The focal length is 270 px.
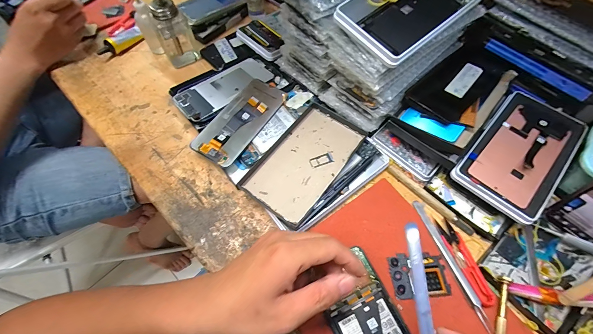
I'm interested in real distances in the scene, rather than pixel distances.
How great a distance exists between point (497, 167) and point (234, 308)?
0.34m

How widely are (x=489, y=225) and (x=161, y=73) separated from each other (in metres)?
0.56

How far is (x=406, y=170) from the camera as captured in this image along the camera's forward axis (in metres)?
0.38

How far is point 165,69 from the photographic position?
47.3 centimetres

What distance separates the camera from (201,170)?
0.38 meters

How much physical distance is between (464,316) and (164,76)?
1.811 ft

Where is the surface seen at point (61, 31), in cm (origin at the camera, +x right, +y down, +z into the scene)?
(-36.6, -21.0, 41.8)

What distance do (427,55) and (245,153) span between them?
0.28m

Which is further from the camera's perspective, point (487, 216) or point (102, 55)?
point (102, 55)

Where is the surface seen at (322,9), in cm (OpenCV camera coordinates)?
(3.1, -18.7, 32.0)

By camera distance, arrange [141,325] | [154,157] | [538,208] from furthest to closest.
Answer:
[154,157] > [538,208] > [141,325]

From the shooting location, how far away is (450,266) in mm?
317

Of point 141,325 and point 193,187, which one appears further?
point 193,187

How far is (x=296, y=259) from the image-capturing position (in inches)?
8.39

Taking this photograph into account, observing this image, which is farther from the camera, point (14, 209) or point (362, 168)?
point (14, 209)

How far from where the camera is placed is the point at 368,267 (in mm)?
313

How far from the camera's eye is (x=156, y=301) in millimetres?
237

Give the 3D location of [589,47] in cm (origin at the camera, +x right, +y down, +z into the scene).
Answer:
(33.8, -13.8, 31.0)

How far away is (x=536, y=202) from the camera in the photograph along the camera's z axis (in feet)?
1.03

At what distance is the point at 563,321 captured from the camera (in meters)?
0.29

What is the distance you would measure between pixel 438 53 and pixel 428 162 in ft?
0.49

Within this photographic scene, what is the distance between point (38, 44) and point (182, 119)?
24.2cm

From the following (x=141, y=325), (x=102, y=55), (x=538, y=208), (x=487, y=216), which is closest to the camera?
(x=141, y=325)
